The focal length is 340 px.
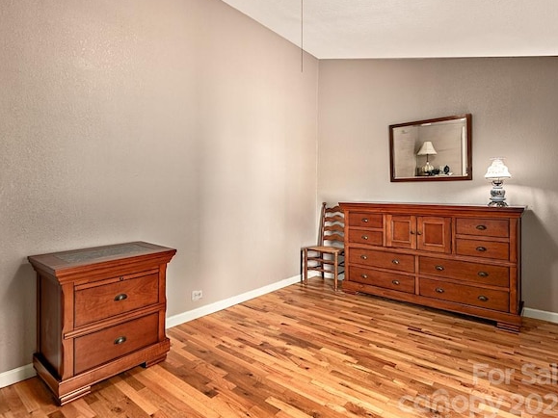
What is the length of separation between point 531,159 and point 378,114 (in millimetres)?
1658

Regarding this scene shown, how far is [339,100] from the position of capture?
450cm

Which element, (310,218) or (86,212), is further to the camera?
(310,218)

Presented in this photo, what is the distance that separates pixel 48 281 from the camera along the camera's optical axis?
198 centimetres

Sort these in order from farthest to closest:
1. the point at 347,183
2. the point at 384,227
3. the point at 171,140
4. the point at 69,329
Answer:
the point at 347,183, the point at 384,227, the point at 171,140, the point at 69,329

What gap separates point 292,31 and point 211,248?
102 inches

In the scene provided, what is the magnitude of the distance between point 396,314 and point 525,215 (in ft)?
5.06

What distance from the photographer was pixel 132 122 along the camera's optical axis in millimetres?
2618

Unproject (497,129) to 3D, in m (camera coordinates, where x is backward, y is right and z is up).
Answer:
(-3.40, 2.17, 0.79)

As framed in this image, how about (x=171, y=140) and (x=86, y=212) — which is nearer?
(x=86, y=212)

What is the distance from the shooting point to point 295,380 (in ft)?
6.96

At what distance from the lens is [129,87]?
8.47ft

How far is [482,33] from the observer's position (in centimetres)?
260

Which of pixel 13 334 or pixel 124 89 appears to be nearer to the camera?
pixel 13 334

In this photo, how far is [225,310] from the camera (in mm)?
3333

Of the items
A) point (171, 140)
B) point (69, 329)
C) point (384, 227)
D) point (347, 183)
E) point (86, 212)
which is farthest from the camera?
point (347, 183)

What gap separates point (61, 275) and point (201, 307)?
61.7 inches

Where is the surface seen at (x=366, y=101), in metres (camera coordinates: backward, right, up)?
(-4.29, 1.11, 1.37)

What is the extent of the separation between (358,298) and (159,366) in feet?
7.39

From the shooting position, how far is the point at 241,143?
139 inches

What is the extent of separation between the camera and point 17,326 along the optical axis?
2066 millimetres

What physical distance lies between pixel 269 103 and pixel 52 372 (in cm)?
315

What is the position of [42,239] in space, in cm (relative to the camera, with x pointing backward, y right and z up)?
(-216, -154, -20)
